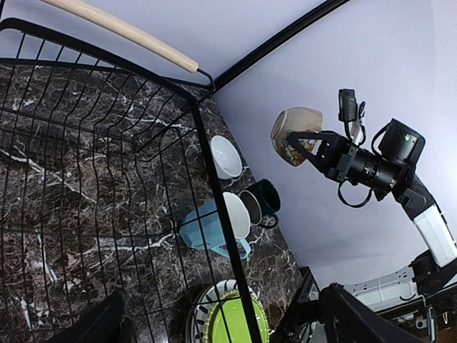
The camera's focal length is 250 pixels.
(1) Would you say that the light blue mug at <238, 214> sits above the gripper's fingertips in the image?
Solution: yes
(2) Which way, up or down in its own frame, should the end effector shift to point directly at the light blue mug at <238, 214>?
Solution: down
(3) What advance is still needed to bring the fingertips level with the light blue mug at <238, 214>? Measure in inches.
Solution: around 11.2 in
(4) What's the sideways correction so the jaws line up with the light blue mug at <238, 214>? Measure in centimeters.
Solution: 2.3 cm right
